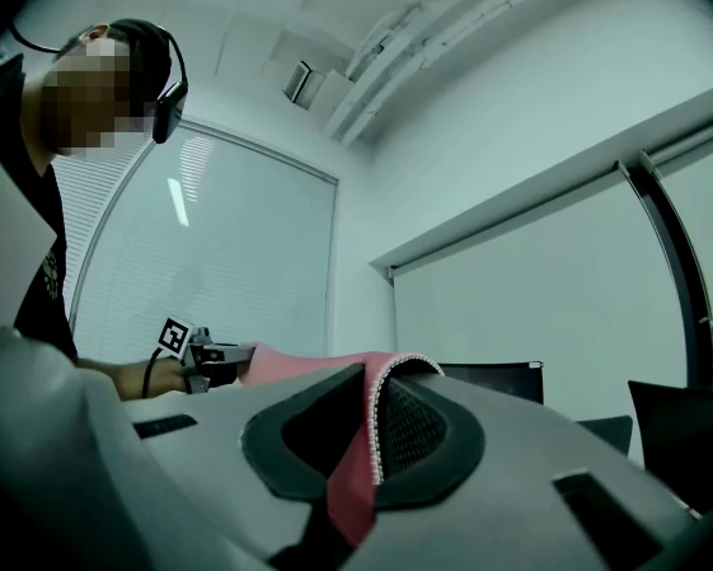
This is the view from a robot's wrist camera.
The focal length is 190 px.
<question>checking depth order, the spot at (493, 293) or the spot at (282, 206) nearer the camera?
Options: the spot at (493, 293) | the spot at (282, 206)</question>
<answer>the spot at (493, 293)</answer>
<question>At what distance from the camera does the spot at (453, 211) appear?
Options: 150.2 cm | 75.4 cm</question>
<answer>75.4 cm</answer>
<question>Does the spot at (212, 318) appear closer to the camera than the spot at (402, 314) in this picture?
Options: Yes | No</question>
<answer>Yes</answer>
